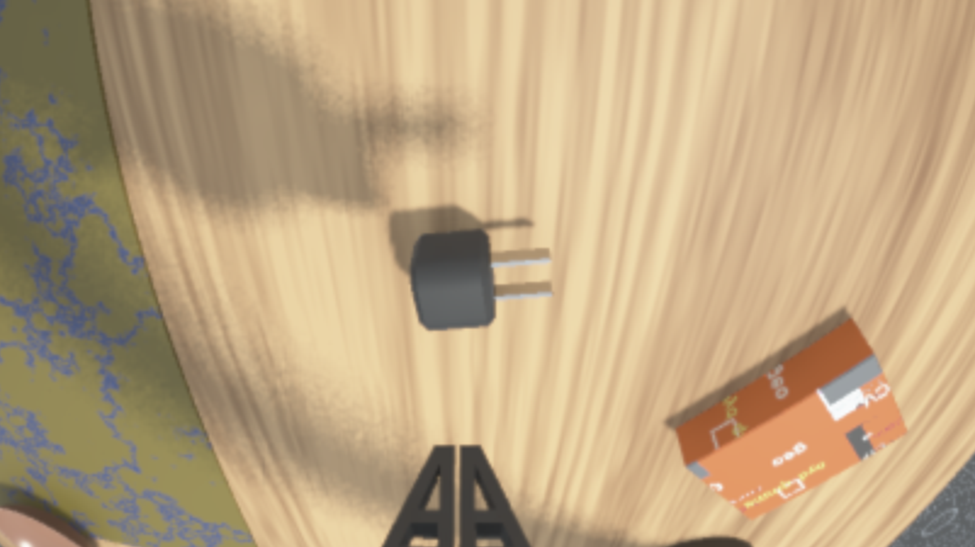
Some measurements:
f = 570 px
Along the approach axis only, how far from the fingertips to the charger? 0.053 metres
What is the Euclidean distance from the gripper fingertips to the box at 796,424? 0.160 metres
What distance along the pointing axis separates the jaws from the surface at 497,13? 0.078 metres
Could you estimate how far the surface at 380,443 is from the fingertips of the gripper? 0.137 metres
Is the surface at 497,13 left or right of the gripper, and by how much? right 0.010 metres
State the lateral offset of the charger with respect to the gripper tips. right 0.002 metres
